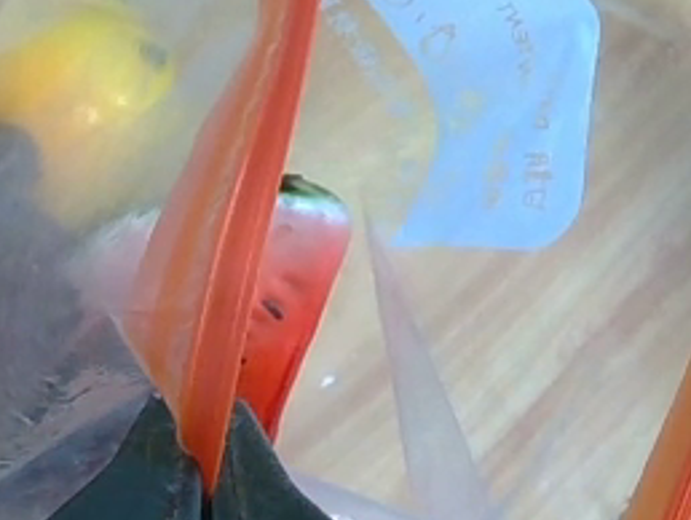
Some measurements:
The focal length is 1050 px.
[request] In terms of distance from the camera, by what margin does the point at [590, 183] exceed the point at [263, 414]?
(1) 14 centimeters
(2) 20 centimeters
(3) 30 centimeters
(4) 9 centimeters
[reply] 2
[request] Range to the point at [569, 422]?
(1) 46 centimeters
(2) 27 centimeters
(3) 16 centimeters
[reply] 1
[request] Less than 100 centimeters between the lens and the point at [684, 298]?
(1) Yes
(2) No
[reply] 1
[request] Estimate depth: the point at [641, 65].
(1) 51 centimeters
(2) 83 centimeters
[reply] 1
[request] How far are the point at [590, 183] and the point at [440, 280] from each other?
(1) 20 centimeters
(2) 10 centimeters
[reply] 2
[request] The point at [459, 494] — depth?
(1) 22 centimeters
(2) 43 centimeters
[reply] 2
